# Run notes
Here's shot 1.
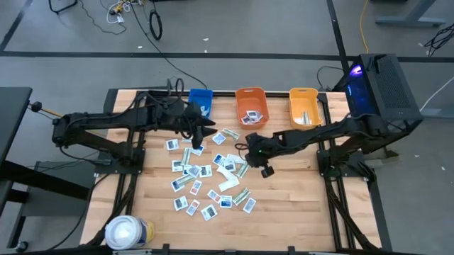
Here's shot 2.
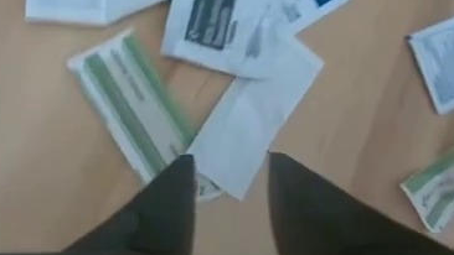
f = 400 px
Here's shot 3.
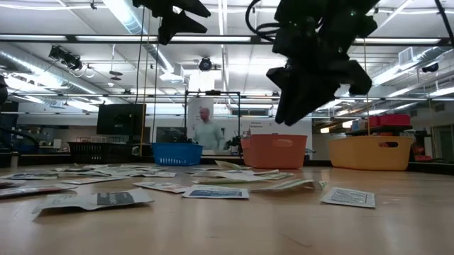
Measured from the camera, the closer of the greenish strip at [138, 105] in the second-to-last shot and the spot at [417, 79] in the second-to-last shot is the greenish strip at [138, 105] in the second-to-last shot.
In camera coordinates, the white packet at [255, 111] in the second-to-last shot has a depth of 19.8 centimeters.
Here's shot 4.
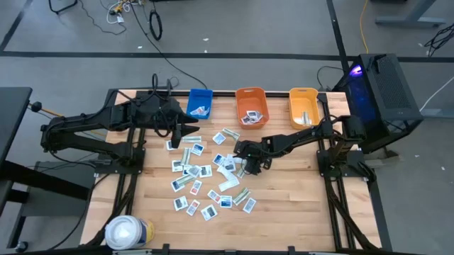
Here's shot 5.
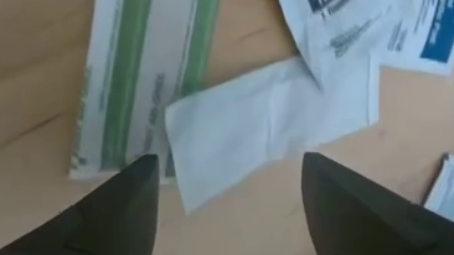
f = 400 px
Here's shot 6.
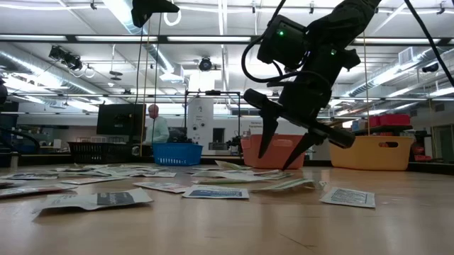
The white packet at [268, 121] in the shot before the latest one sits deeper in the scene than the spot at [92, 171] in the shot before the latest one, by 2.1 centimeters.
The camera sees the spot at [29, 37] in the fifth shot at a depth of 8.6 centimeters.
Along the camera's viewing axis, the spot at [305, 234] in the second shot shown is 8.1 centimeters out.
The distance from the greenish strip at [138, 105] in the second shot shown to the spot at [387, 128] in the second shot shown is 13.8 centimeters.
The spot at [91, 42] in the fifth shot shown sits 9.1 centimeters from the camera.
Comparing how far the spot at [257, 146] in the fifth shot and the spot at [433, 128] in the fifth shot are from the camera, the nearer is the spot at [257, 146] in the fifth shot.
